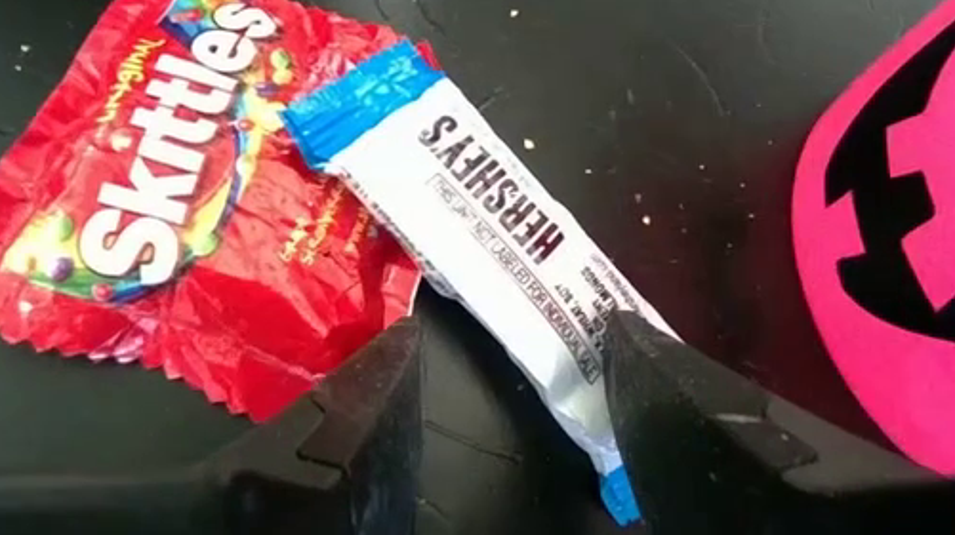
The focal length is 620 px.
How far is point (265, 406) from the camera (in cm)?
10.3
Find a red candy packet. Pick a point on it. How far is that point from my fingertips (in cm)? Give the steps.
Where the fingertips would meet: at (521, 347), depth ≈ 10.9 cm
Red candy packet: at (151, 242), depth ≈ 9.8 cm
Forward = object depth - fingertip depth = 9.8 - 10.9 = -1.1 cm
Right of the fingertips ≈ -6.0 cm
Down from the fingertips ≈ -1.8 cm
Straight-line distance = √(forward² + right² + down²) = √((-1.1)² + (-6.0)² + (-1.8)²) = 6.4 cm
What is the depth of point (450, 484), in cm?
10.7
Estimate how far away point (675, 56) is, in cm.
14.3
